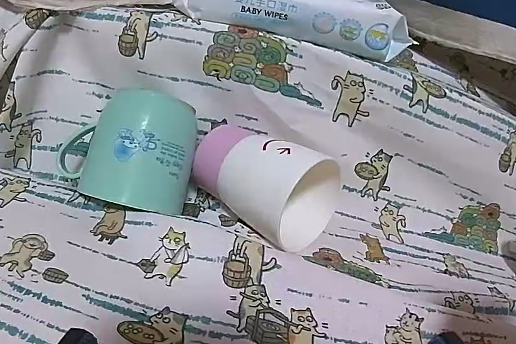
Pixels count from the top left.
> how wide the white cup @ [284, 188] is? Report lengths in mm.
67 millimetres.
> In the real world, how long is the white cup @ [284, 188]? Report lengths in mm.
124 millimetres.
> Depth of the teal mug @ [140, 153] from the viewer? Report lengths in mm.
267 millimetres.
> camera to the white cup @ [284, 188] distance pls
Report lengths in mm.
257 millimetres.
